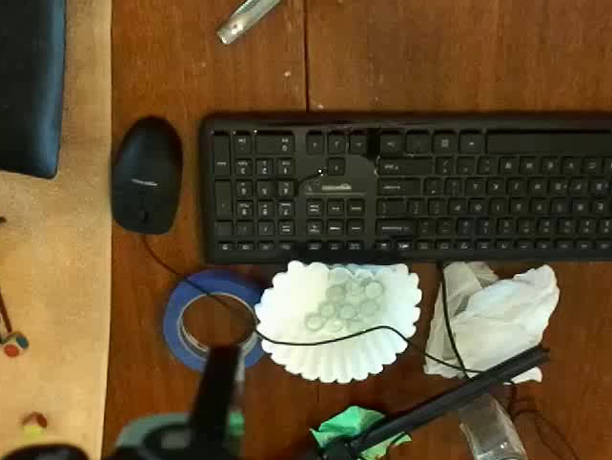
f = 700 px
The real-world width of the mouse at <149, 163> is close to 6.1 cm.
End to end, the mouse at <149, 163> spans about 10.5 cm.
